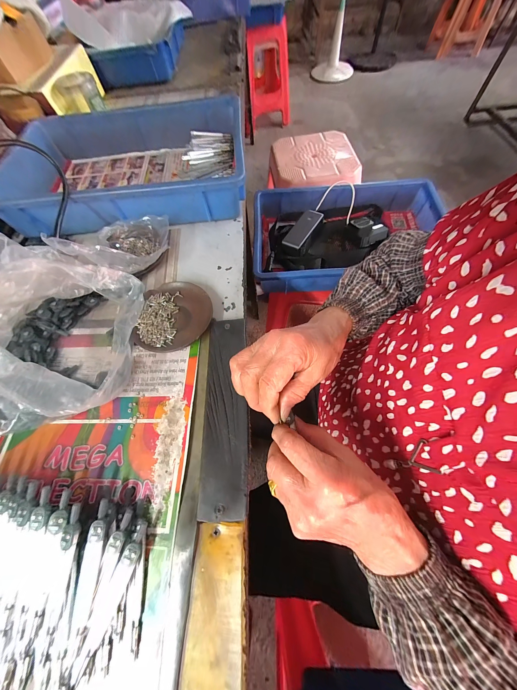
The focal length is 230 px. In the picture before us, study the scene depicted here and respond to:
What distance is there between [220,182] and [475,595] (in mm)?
506

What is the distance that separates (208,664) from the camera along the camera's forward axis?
0.187 metres

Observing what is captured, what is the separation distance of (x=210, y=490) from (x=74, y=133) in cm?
75.6

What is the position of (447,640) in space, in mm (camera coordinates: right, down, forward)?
(124, 193, 150)

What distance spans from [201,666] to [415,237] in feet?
1.611

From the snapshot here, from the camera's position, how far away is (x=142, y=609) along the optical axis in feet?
0.666

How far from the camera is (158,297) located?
0.342 metres

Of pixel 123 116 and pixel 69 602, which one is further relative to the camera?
pixel 123 116

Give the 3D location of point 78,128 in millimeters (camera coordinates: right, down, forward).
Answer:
(-388, -468, 494)

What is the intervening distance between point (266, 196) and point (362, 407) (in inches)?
22.87

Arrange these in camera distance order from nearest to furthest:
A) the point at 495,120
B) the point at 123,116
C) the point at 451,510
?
the point at 451,510 → the point at 123,116 → the point at 495,120

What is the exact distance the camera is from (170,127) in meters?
0.498

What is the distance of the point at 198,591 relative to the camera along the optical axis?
0.676 feet

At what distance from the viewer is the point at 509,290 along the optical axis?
166 millimetres

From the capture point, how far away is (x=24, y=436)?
278mm

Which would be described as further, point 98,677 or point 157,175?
point 157,175

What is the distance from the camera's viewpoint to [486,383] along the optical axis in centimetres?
17.7

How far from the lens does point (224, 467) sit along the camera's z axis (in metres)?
0.242

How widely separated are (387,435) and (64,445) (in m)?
0.368

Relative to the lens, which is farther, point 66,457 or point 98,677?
point 66,457

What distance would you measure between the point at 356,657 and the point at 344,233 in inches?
33.97

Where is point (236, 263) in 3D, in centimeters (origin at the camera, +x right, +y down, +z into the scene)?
(-3.7, -13.4, 37.7)

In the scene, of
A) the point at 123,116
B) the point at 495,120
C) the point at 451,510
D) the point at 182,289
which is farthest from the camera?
the point at 495,120
